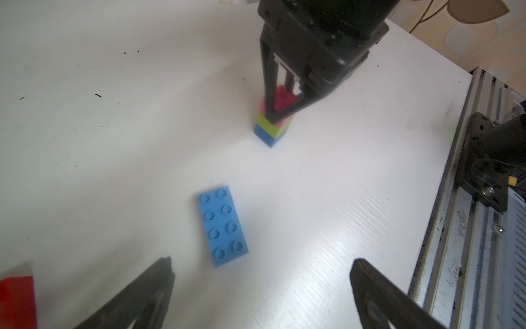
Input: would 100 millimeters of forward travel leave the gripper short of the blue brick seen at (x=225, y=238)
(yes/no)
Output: no
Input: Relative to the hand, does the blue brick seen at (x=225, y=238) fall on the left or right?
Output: My answer: left.
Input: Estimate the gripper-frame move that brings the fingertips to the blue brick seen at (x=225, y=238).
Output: Move the gripper 33 millimeters left, 43 millimeters down and 57 millimeters forward.
